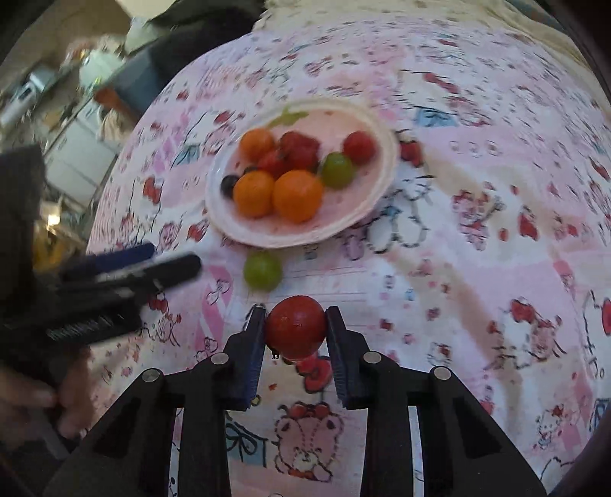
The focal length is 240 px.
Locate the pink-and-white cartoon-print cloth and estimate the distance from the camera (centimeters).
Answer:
(477, 267), 13.5 centimeters

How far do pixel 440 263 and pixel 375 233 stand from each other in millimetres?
57

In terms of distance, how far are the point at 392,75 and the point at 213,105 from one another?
0.30 metres

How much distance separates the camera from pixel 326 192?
0.699ft

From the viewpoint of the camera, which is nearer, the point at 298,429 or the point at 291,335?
the point at 291,335

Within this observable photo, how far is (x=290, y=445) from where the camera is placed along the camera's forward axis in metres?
0.12

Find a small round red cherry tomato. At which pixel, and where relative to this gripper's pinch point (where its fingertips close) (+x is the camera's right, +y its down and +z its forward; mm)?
(295, 326), offset (-1, -4, -26)

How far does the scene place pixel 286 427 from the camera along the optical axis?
0.13 metres

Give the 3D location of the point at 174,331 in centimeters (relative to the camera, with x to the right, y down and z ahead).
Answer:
(-11.7, 7.4, 19.6)

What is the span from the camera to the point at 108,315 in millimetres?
81

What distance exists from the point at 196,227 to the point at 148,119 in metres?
0.32

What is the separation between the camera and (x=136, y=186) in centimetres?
29.1

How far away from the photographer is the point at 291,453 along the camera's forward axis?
117 millimetres

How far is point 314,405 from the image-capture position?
134 mm

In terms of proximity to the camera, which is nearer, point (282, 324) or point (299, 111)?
point (282, 324)

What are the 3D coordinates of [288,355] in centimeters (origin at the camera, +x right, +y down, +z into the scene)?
(-0.4, 4.9, 10.7)

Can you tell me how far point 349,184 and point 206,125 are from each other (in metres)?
0.26

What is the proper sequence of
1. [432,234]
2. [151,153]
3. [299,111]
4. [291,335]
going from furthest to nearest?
[151,153]
[299,111]
[432,234]
[291,335]

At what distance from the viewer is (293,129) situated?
25.8 centimetres
